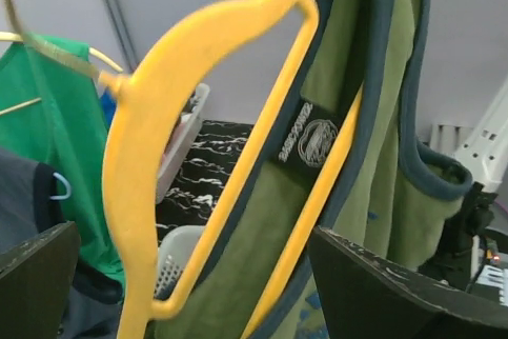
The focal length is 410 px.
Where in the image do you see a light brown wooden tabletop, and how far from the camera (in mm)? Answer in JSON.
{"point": null, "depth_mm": null}
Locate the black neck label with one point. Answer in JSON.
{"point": [306, 132]}
